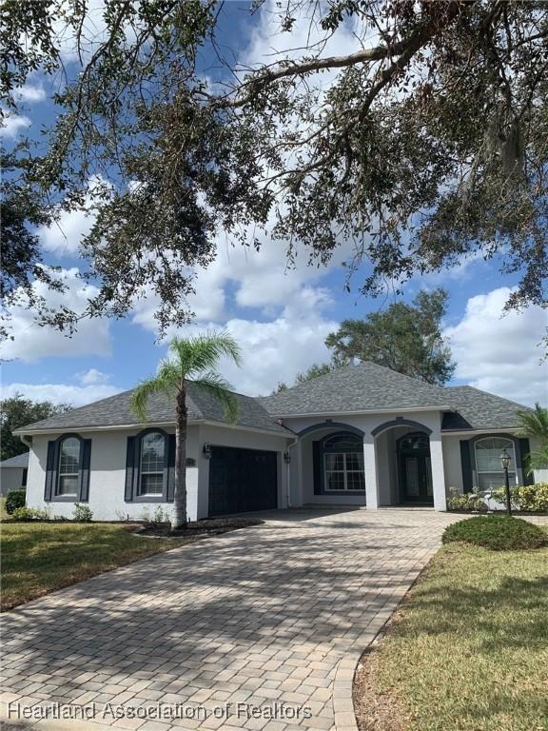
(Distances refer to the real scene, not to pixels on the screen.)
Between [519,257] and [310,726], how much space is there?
9500mm

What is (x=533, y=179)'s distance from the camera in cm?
860

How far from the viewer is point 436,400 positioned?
19.7m

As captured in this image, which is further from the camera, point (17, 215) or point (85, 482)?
point (85, 482)

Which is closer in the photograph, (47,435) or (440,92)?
(440,92)

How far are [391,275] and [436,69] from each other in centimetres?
298

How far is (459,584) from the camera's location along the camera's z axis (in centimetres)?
743

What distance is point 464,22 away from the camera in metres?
6.12

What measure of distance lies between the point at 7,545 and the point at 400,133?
1163 cm

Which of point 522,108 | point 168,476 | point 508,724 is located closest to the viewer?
point 508,724

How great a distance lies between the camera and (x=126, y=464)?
17766 millimetres

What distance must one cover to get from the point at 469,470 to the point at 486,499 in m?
1.12

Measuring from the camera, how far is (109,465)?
59.6ft

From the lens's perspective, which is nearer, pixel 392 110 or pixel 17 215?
pixel 392 110

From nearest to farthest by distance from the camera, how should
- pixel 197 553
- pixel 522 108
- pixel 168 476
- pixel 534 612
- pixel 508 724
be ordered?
pixel 508 724 < pixel 534 612 < pixel 522 108 < pixel 197 553 < pixel 168 476

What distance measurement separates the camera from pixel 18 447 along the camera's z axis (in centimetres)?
4681

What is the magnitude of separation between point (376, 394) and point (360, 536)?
362 inches

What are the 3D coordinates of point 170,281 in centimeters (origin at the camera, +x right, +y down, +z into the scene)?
(-158, -129, 841)

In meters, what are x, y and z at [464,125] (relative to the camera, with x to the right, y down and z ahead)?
(2.56, -3.23, 7.36)

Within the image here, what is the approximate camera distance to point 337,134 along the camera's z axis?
729 cm

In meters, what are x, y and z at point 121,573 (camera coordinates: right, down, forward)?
(-2.57, 3.49, 9.20)

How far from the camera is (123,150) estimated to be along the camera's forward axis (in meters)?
7.58

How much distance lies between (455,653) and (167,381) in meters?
10.4
